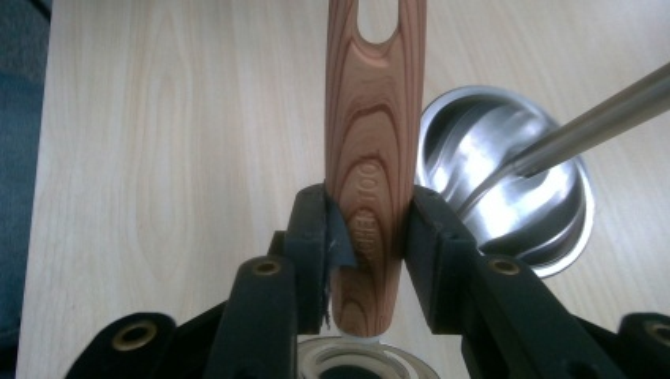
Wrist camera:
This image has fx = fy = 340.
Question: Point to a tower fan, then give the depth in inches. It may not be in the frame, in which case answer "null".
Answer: null

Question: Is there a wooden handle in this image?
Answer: yes

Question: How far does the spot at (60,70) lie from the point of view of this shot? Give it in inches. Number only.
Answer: 7.8

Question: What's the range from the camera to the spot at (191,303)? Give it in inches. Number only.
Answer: 7.2

